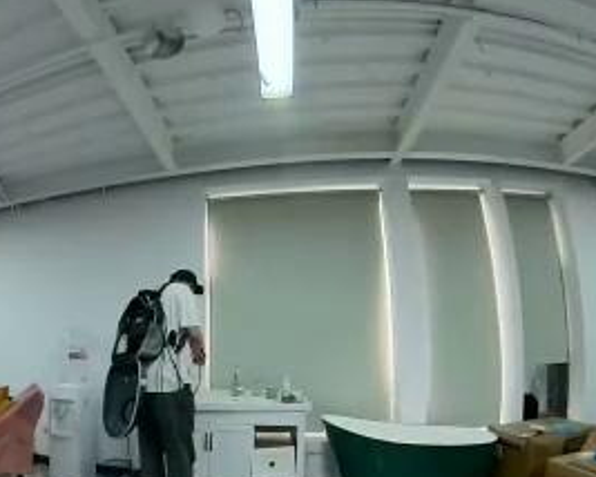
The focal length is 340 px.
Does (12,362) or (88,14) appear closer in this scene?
(88,14)

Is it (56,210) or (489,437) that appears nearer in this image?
(489,437)

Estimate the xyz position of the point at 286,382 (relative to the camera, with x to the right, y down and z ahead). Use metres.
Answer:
(-0.045, 1.091, 2.478)

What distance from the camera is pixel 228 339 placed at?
2.78 metres

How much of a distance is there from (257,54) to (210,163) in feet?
4.33

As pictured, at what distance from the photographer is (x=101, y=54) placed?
1.56 metres

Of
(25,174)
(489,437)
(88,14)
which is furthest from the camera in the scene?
(25,174)

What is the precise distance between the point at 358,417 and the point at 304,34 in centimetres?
281.0

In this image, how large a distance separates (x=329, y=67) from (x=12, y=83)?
81.89 inches

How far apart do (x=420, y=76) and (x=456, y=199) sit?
52.02 inches

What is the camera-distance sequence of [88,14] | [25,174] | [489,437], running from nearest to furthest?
1. [88,14]
2. [489,437]
3. [25,174]

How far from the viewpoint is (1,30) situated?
4.378 feet

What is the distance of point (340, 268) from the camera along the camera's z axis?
3071 mm

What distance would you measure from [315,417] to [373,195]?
2059 mm

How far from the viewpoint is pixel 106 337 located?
250.3 centimetres

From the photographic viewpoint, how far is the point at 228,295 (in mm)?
2897

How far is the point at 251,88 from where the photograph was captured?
2.39 metres

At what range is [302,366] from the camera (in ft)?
9.11

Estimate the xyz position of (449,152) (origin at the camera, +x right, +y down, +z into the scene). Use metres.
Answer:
(1.319, -0.758, 3.069)

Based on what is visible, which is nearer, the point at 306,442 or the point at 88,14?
the point at 88,14

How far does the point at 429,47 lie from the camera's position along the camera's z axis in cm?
219.4

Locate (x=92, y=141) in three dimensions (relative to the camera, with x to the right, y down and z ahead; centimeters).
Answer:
(-163.6, -90.0, 251.1)

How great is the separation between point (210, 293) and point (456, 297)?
215.7 cm
